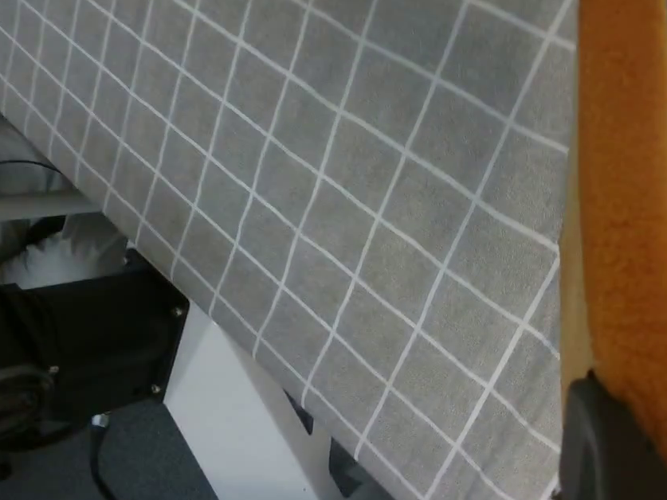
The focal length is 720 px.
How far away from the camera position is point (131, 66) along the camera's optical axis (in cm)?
53.6

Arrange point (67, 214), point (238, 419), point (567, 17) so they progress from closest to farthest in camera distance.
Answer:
point (567, 17)
point (238, 419)
point (67, 214)

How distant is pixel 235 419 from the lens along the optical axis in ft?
1.79

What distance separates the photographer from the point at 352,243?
1.311ft

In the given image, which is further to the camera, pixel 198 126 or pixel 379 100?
pixel 198 126

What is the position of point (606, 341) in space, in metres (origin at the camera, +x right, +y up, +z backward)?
(0.038, -0.013, -0.099)

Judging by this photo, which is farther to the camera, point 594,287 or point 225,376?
point 225,376

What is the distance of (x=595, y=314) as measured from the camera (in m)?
0.10

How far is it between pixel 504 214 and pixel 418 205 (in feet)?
0.17

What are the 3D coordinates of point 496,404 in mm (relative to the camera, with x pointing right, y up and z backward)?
(78, -75, -346)

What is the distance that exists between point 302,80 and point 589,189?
0.32 m

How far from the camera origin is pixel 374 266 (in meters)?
0.39

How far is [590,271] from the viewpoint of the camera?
104 millimetres

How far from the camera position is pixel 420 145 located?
36.0 cm

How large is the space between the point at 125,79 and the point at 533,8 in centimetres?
33.4

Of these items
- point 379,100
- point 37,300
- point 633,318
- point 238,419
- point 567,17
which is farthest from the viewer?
point 238,419

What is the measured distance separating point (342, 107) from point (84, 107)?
28.5cm

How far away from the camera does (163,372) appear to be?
1.758ft

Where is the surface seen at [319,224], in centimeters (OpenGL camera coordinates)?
(-0.8, 1.5, -41.7)

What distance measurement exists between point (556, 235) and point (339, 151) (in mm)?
134

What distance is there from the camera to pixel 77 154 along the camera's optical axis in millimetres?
607

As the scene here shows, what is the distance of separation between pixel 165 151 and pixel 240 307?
12.9 centimetres

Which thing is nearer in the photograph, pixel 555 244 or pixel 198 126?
pixel 555 244
